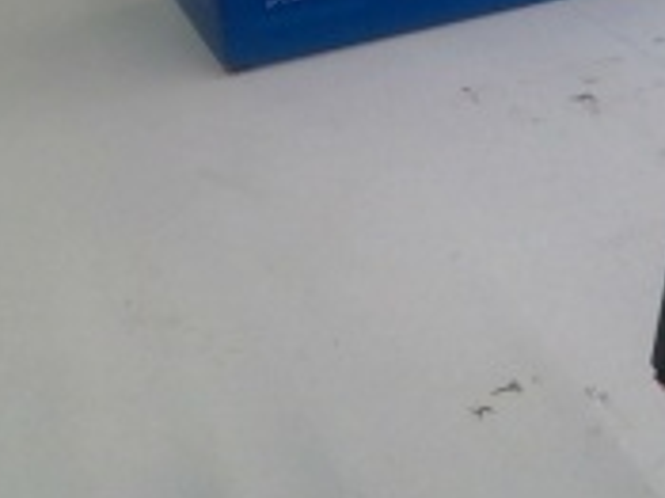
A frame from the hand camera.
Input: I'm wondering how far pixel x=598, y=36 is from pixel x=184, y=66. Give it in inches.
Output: 7.5 inches
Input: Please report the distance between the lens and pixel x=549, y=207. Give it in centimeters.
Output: 29.2 centimeters
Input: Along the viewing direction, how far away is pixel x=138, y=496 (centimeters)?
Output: 21.4 centimeters
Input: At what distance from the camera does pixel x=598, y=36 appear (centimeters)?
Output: 37.9 centimeters
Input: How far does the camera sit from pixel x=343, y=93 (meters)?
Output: 0.357 meters
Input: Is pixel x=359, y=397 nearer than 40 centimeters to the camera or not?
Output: yep
